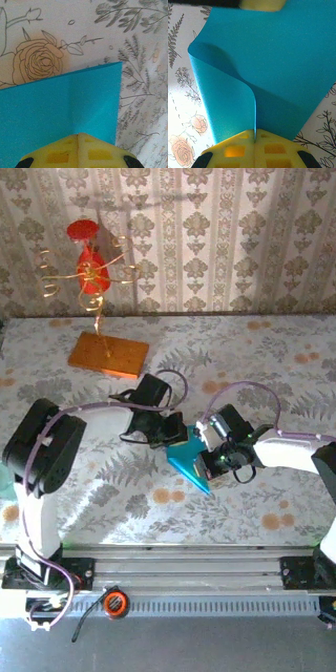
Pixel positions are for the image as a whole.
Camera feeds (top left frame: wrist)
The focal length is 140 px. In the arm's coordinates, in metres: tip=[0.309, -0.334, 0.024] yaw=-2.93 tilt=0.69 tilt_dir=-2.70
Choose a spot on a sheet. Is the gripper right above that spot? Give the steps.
Sheet: pixel (38, 110)
Spot straight below the gripper: (72, 135)
Error right in the picture ≈ -0.024 m
Error up in the picture ≈ 0.029 m
Picture right, in the arm's axes = (cos(yaw), sin(yaw)) = (cos(-2.93), sin(-2.93)) = (-0.978, -0.210)
Picture up, in the arm's axes = (-sin(yaw), cos(yaw)) = (0.210, -0.978)
Move = error right × picture right + error up × picture up = -0.024 × (-0.978, -0.210) + 0.029 × (0.210, -0.978) = (0.030, -0.023) m
Goal = tip + move = (0.309, -0.334) + (0.030, -0.023) = (0.339, -0.357) m
Length of the move = √(0.030² + (-0.023)²) = 0.038 m
Lined up (within 0.02 m)? 0.038 ≥ 0.02, so no
